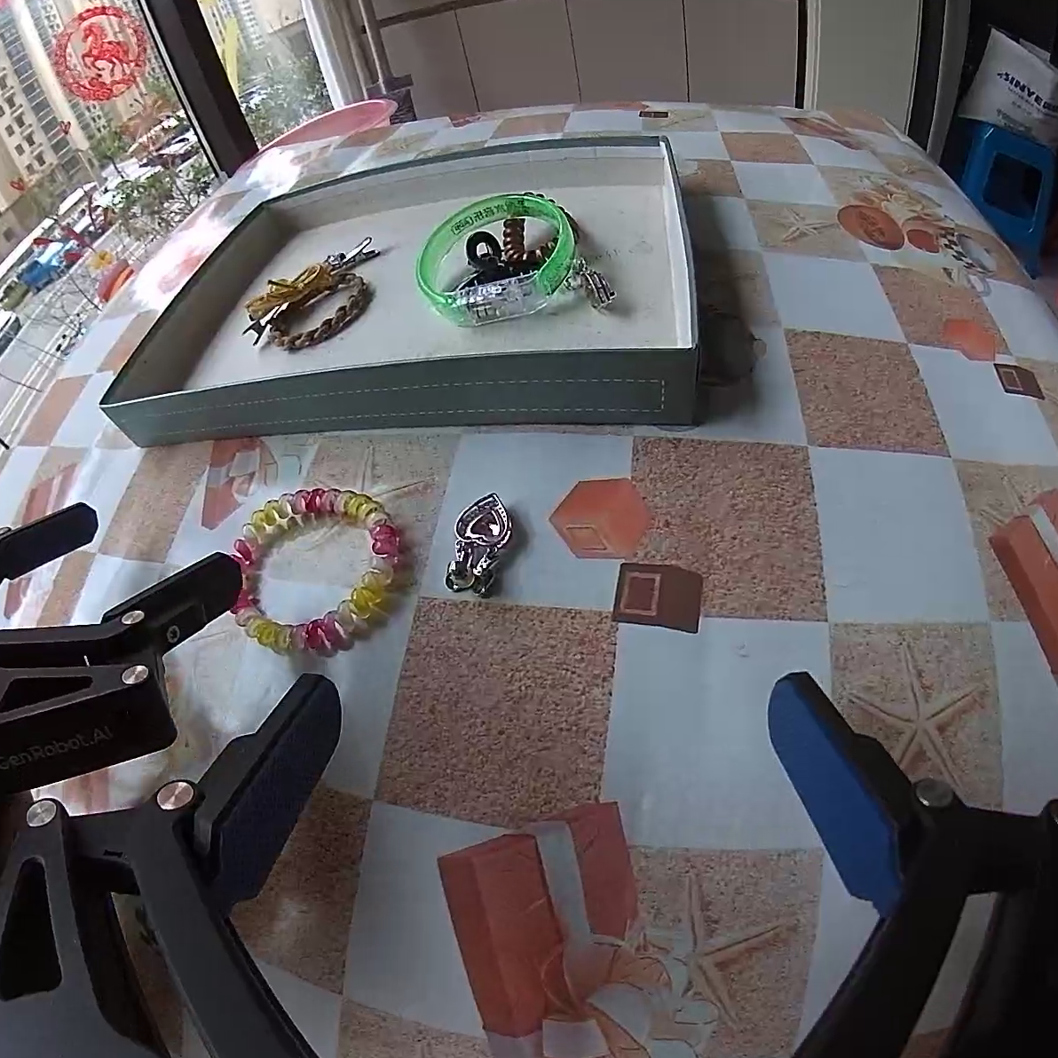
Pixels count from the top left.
real distance the grey-green tray at [407, 403] to the silver heart earring at [478, 545] (metres) ... 0.064
the silver heart earring at [478, 545] distance to camera (metres) ... 0.172
the silver heart earring at [478, 545] grasp width (metres) ... 0.018
